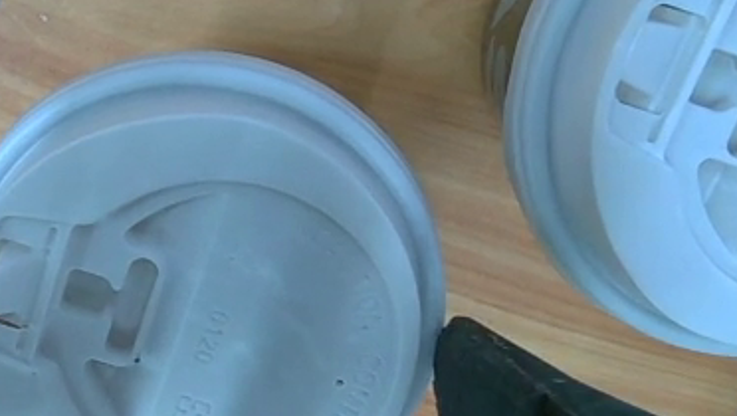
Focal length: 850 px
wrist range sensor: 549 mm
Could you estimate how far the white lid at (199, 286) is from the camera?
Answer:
13.8 cm
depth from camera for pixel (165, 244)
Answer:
13.4 cm
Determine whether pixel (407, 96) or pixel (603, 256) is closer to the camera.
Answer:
Pixel (603, 256)
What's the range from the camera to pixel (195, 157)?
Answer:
13.2 cm
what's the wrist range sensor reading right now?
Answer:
the wrist range sensor reads 549 mm.
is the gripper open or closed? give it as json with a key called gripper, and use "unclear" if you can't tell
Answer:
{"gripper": "unclear"}
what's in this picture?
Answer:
two cups with pale plastic lids sit on a wooden surface, seen from above, with a dark object poking in at the bottom edge.
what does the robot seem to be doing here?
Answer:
probably handling lidded cups
